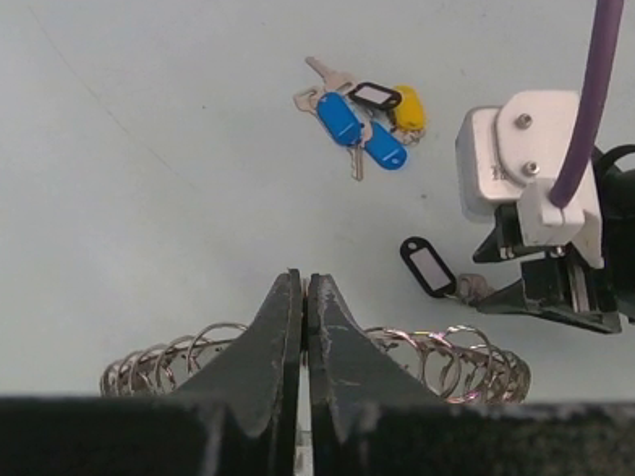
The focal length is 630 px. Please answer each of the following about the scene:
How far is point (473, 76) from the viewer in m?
0.51

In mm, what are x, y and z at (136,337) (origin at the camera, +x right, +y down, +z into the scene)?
(-110, 60, 386)

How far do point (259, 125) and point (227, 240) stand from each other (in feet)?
0.34

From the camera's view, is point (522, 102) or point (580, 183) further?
point (522, 102)

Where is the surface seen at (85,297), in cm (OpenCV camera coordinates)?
(-14.7, 3.7, 39.8)

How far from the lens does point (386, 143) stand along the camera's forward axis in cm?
46.2

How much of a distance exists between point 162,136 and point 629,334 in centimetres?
34.6

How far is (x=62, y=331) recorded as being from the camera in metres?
0.39

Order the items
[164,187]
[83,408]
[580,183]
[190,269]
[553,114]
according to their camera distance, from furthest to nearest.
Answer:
1. [164,187]
2. [190,269]
3. [553,114]
4. [580,183]
5. [83,408]

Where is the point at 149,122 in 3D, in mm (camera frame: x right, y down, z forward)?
(-127, -88, 474)

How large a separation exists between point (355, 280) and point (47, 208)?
0.22 meters

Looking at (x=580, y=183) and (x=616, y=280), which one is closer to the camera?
(x=580, y=183)

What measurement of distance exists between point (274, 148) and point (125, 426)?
0.44 meters

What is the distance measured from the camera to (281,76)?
1.651 feet

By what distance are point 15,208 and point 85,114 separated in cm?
9.2

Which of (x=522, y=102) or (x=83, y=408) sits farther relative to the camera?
(x=522, y=102)

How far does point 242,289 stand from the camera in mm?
406

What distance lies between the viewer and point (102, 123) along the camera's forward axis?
18.58 inches

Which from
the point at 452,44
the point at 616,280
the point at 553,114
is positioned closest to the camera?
the point at 553,114

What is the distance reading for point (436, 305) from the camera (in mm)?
404

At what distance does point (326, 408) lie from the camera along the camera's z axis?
0.08m

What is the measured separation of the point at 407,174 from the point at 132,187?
0.644 ft

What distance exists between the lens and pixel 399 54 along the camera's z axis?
0.52m
